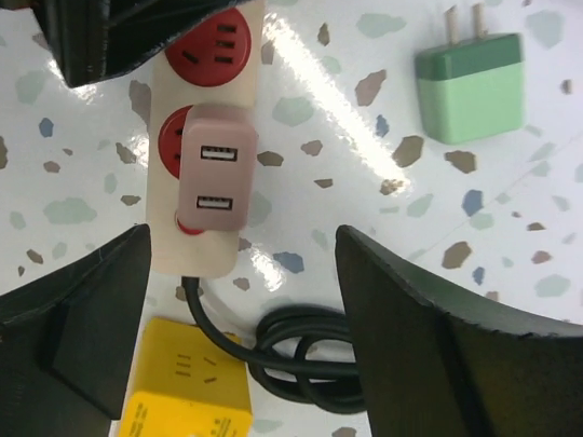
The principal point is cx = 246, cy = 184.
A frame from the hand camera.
Query: How would the fingertips need to move, in mm along the camera axes x forward, y left, z up, to reach the small green square wall adapter? Give x, y, z.
Result: (42, -102, 60)
